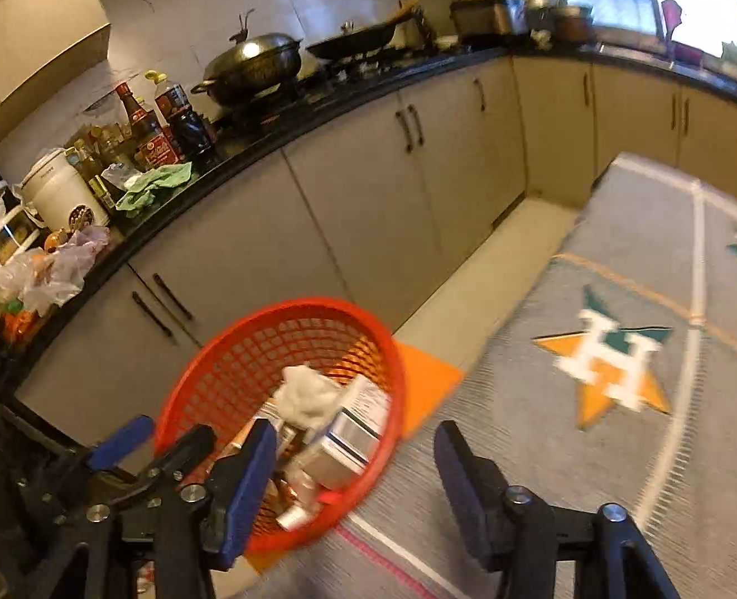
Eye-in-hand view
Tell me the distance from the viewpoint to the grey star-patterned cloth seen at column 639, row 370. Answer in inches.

6.3 inches.

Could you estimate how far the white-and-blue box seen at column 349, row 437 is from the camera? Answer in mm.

197 millimeters.

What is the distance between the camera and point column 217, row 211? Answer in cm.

62.3 centimeters.

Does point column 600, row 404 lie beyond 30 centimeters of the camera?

No.

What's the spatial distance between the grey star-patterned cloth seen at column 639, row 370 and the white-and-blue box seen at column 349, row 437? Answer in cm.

19.1 centimeters.

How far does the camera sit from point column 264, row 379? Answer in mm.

323 millimeters.

